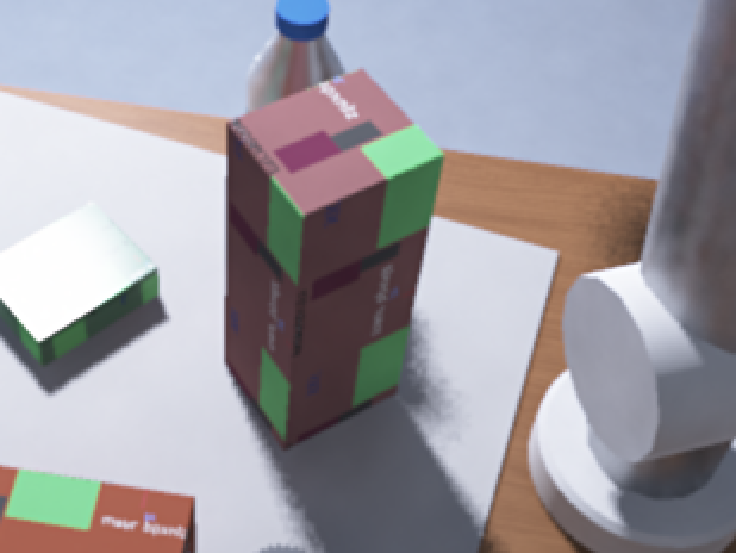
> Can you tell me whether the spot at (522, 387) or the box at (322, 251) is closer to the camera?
Between the spot at (522, 387) and the box at (322, 251), the one that comes first in depth is the box at (322, 251).
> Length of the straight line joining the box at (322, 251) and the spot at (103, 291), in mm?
The straight-line distance between the box at (322, 251) and the spot at (103, 291) is 209 millimeters.
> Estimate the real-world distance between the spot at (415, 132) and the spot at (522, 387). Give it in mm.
The real-world distance between the spot at (415, 132) and the spot at (522, 387) is approximately 229 millimeters.
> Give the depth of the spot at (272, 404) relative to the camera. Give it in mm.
Relative to the camera, the spot at (272, 404) sits at a depth of 699 millimeters.
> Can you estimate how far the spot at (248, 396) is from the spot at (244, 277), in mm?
The real-world distance between the spot at (244, 277) and the spot at (248, 396) is approximately 105 millimeters.
